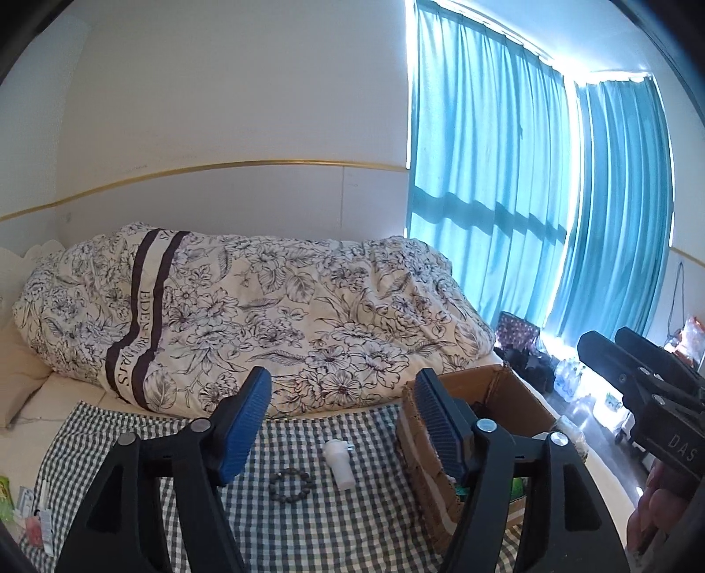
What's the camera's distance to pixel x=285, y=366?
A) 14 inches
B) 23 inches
B
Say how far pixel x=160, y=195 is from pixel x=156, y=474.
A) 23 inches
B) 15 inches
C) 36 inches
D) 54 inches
D
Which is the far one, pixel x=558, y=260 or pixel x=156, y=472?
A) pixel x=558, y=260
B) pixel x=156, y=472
A
